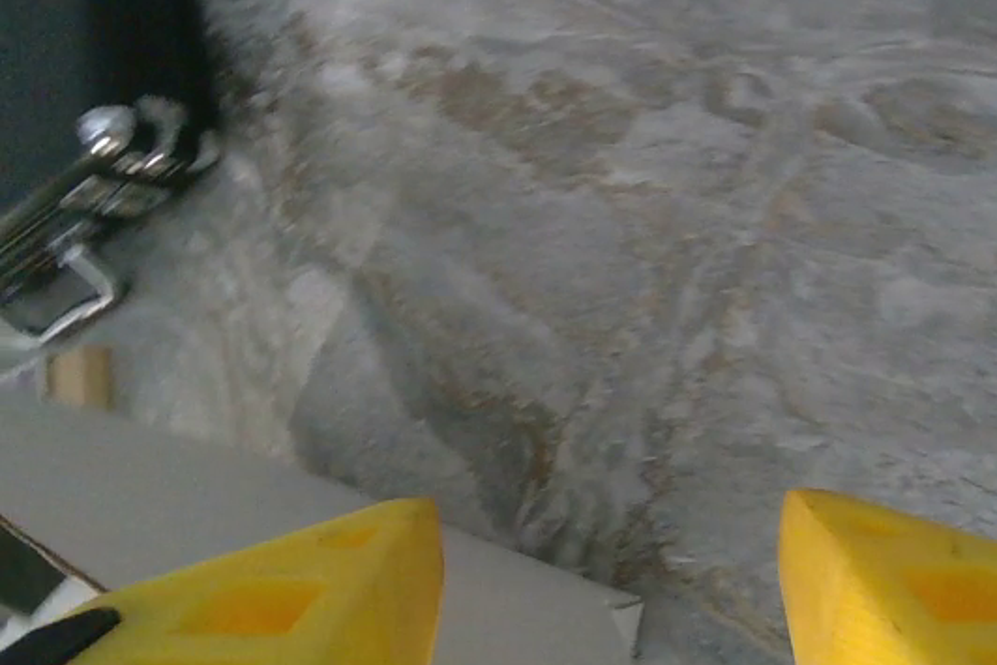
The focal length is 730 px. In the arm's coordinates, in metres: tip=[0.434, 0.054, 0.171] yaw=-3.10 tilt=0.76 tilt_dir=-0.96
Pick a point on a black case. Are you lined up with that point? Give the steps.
Black case: pixel (105, 72)
Where the gripper would land if lowered vertically: (836, 440)
Gap right in the image ≈ -0.307 m
Gap up in the image ≈ 0.169 m
Image right, in the arm's axes = (cos(yaw), sin(yaw)) = (cos(-3.10), sin(-3.10)) = (-0.999, -0.042)
Image up, in the arm's axes = (-sin(yaw), cos(yaw)) = (0.042, -0.999)
Move = gap right × image right + gap up × image up = -0.307 × (-0.999, -0.042) + 0.169 × (0.042, -0.999) = (0.314, -0.156) m
New position = tip + move = (0.434, 0.054) + (0.314, -0.156) = (0.748, -0.102) m
Distance to move = √(0.314² + (-0.156)²) = 0.351 m
Lined up (within 0.02 m)? 0.351 ≥ 0.02, so no
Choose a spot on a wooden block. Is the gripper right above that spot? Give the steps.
Wooden block: pixel (81, 371)
Where the gripper would land if lowered vertically: (836, 440)
Gap right in the image ≈ -0.407 m
Gap up in the image ≈ 0.033 m
Image right, in the arm's axes = (cos(yaw), sin(yaw)) = (cos(-3.10), sin(-3.10)) = (-0.999, -0.042)
Image up, in the arm's axes = (-sin(yaw), cos(yaw)) = (0.042, -0.999)
Move = gap right × image right + gap up × image up = -0.407 × (-0.999, -0.042) + 0.033 × (0.042, -0.999) = (0.408, -0.016) m
New position = tip + move = (0.434, 0.054) + (0.408, -0.016) = (0.842, 0.038) m
Distance to move = √(0.408² + (-0.016)²) = 0.408 m
Lined up (within 0.02 m)? 0.408 ≥ 0.02, so no
